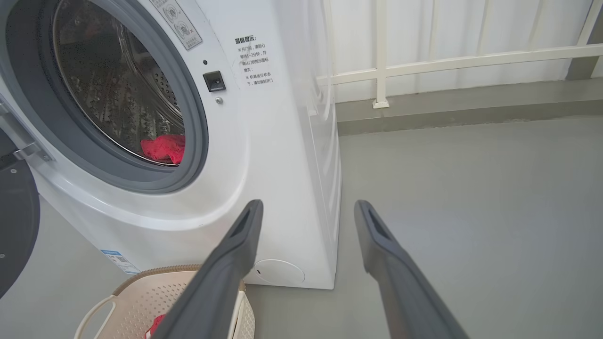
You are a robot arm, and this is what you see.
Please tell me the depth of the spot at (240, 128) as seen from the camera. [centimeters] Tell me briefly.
It's about 28.6 cm away.
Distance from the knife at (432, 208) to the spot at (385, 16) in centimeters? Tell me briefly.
I can't answer that: there isn't a knife in the photo.
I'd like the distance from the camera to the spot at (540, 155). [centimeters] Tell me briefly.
Roughly 66.0 cm.
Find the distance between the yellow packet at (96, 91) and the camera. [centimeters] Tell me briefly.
I can't tell, because I don't see any yellow packet.
